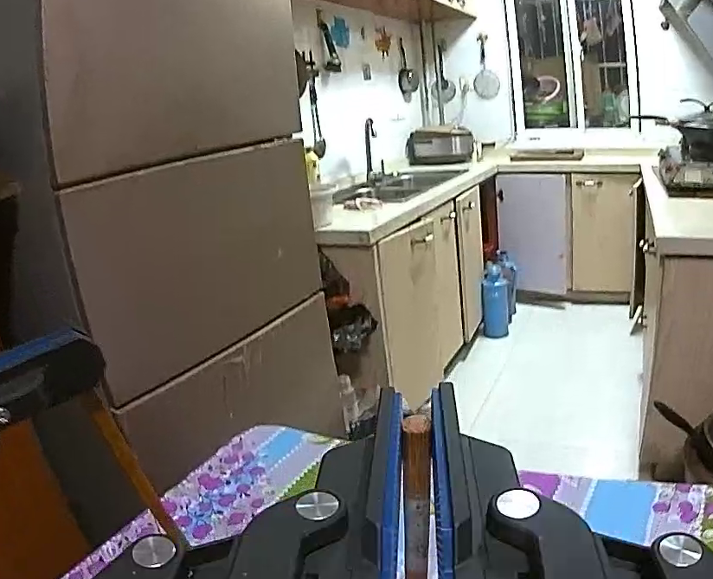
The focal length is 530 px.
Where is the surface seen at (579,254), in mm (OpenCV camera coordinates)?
(1178, -177, 2658)

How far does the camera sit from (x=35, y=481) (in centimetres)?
86.9

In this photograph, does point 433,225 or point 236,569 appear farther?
point 433,225

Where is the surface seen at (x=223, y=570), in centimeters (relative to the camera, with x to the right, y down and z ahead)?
(-2.2, 4.4, 7.3)

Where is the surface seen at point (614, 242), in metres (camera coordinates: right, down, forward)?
(1.319, -0.231, 2.506)

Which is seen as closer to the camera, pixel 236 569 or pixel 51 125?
pixel 236 569

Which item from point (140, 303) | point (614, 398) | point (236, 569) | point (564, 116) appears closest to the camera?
point (236, 569)

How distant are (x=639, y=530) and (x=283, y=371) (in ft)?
2.561

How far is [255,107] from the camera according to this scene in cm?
96.3

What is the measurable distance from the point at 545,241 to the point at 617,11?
1495mm

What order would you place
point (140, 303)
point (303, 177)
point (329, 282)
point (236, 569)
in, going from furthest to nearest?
point (329, 282) → point (303, 177) → point (140, 303) → point (236, 569)

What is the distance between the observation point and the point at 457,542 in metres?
0.077

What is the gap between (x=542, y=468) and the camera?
1.582 metres

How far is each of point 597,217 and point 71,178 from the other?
246.8 cm

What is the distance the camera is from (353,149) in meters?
2.474

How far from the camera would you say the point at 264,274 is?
1033 mm

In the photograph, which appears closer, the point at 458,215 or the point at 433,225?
the point at 433,225

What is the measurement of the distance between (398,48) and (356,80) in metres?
0.531

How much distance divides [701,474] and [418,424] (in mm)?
1293

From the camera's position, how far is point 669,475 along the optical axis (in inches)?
52.29

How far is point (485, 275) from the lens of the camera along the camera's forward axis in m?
2.571

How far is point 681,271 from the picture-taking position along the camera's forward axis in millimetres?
1148

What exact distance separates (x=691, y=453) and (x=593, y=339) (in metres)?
1.312
